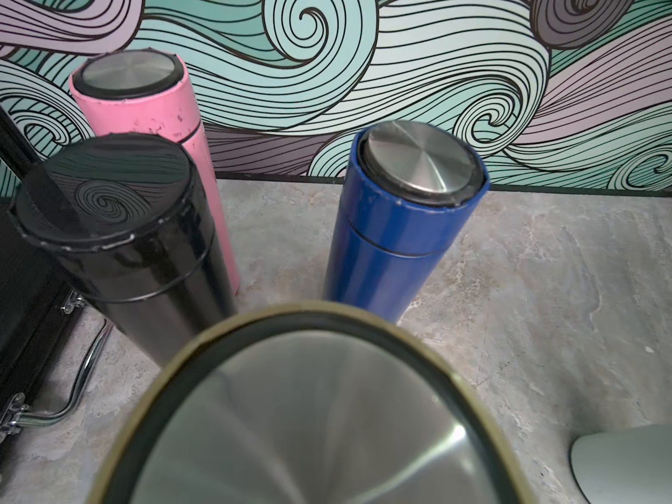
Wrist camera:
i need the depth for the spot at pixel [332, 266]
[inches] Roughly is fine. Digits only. 7
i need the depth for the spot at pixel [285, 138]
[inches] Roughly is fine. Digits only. 18
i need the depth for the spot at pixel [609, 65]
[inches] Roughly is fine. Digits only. 16
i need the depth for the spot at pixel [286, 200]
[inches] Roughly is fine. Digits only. 17
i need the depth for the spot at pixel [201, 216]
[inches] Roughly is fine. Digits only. 5
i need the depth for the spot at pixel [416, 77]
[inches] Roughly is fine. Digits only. 16
